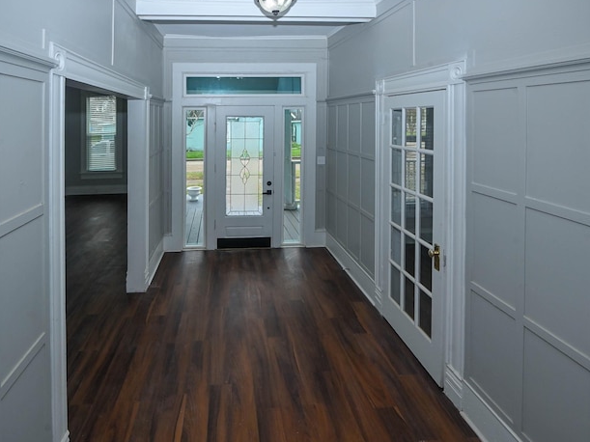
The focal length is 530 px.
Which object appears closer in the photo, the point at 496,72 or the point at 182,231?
the point at 496,72

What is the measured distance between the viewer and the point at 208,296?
5431 millimetres

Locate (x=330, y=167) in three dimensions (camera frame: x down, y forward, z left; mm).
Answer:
(-738, 7246, -492)

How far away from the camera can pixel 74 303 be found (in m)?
5.14

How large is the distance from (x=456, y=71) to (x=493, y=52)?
438mm

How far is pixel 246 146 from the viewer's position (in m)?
7.47

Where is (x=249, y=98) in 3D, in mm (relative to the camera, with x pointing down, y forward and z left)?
(-1705, 7326, 634)

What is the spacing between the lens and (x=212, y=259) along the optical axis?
6.99 m

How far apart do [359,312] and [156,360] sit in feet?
6.45

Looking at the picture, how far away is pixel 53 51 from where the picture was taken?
238 centimetres

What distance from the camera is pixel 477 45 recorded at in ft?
9.53

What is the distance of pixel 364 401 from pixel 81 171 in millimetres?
11626

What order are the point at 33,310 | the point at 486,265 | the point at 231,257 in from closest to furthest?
the point at 33,310
the point at 486,265
the point at 231,257

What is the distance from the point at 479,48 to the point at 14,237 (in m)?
2.48

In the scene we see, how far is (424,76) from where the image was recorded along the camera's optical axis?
12.0 feet

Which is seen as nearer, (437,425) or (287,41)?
(437,425)

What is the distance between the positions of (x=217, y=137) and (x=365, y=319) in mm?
3723

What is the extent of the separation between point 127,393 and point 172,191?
4272 mm

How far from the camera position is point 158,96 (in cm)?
660

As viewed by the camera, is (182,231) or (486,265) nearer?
(486,265)

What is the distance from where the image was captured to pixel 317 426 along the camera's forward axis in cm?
304

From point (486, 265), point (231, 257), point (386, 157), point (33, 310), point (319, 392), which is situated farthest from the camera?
point (231, 257)

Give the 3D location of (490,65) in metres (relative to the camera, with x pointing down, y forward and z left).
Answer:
(-0.81, 2.74, -1.01)
